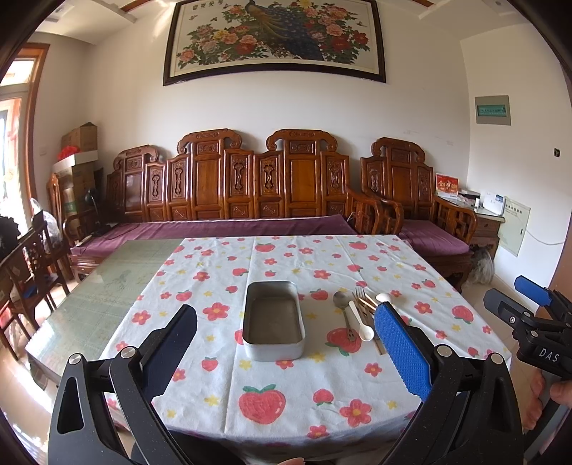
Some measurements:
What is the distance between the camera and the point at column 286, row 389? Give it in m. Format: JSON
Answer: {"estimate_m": 0.335}
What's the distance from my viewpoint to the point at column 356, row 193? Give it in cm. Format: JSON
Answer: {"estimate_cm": 138.6}
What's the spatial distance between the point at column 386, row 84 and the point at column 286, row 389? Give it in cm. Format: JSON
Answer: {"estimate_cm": 204.1}
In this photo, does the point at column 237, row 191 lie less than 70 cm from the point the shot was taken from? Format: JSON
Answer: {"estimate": false}
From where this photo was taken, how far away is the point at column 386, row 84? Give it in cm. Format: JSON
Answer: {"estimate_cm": 132.7}
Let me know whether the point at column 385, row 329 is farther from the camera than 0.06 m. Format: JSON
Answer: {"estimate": true}
